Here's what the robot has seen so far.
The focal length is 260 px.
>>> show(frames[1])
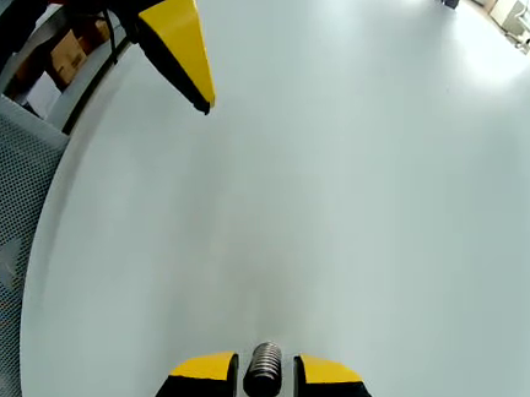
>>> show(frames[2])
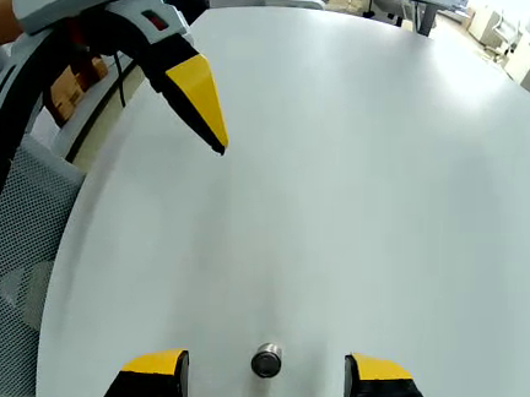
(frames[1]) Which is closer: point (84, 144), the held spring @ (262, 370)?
The held spring @ (262, 370).

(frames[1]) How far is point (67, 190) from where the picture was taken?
About 18.2 centimeters.

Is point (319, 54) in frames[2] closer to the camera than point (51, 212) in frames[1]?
No.

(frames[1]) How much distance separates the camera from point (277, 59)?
About 22.3 centimeters.

